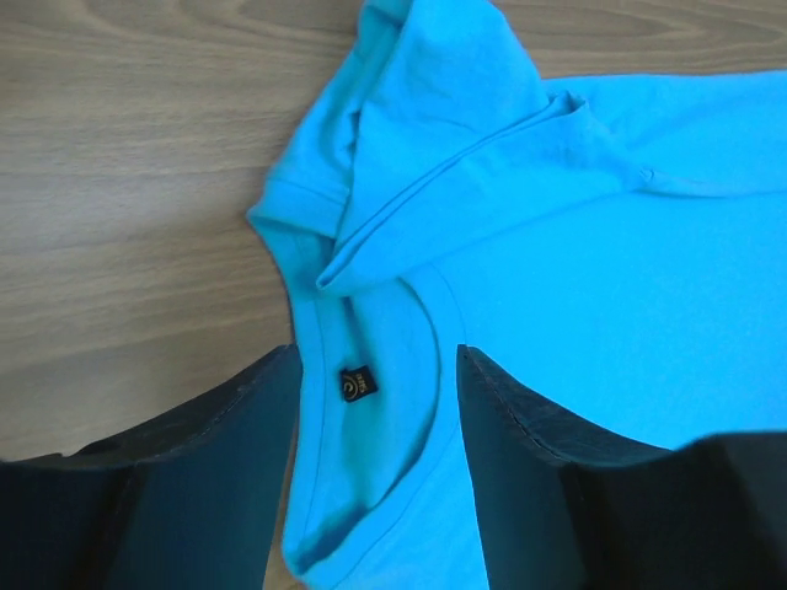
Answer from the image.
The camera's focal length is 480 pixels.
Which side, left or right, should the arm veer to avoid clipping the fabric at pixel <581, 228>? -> Left
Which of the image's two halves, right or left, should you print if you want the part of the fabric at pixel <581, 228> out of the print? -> Left
